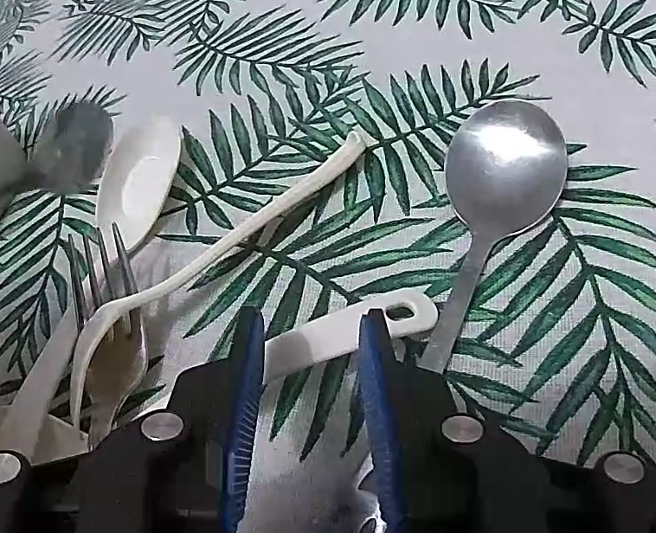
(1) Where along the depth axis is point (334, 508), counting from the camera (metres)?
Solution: Maybe 0.136 metres.
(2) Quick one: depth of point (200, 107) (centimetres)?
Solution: 24.5 centimetres.
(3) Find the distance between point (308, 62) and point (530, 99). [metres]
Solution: 0.109 metres or so.
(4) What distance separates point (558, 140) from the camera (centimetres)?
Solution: I'd estimate 16.5 centimetres.
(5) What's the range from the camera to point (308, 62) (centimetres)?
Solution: It's 24.6 centimetres away.
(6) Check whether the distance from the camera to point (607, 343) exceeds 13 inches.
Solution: no
